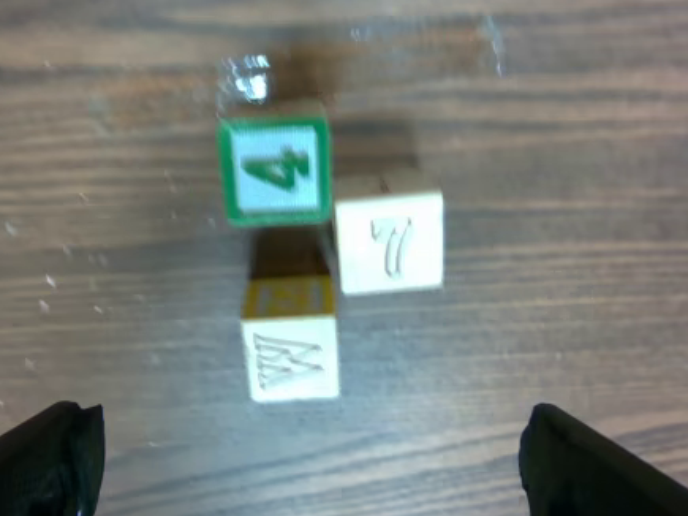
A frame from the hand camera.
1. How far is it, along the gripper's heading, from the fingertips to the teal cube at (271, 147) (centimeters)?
6.5 cm
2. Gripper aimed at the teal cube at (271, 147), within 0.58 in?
No
